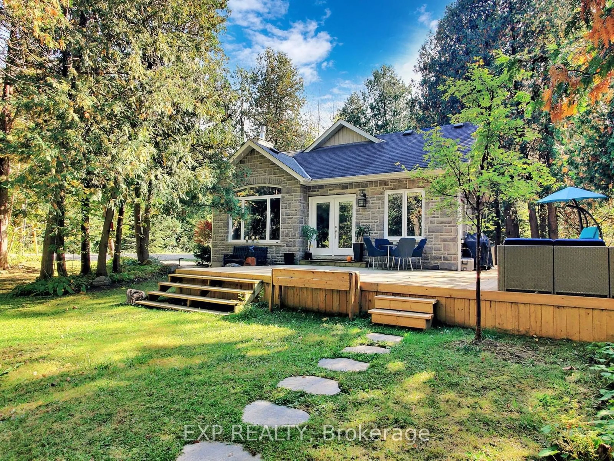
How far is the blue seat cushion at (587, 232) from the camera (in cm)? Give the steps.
Opposite edges: (580, 233), (599, 233)
Physical size ~ 33.5 cm
Size in pixels = 599 - 580 = 19 px
Focal length ~ 350 px
Depth = focal length * physical size / size in pixels = 350 * 33.5 / 19 = 617.1 cm
